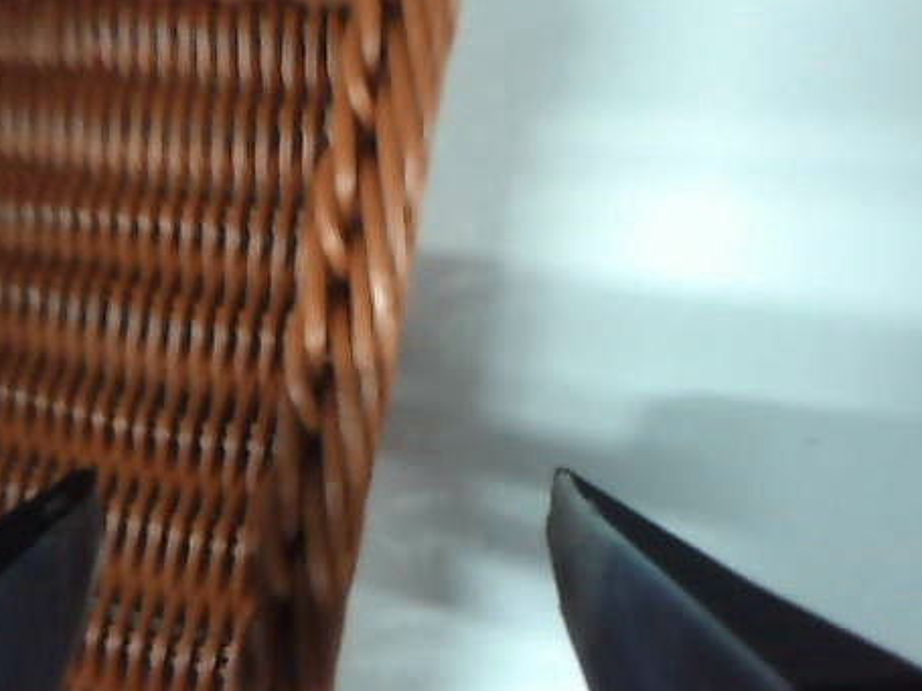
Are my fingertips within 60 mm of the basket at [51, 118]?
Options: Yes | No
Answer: No
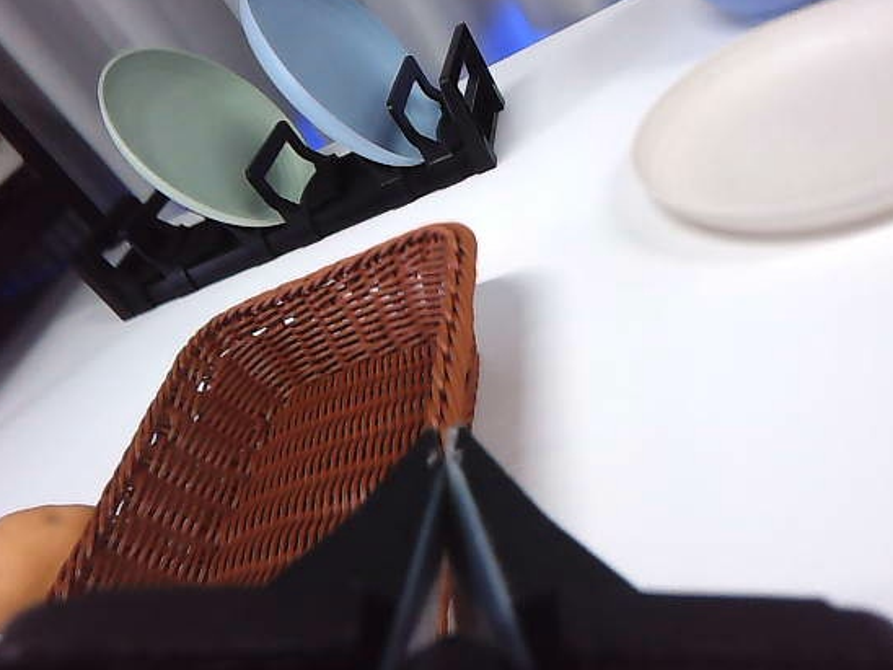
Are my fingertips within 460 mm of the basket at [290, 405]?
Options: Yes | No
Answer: Yes
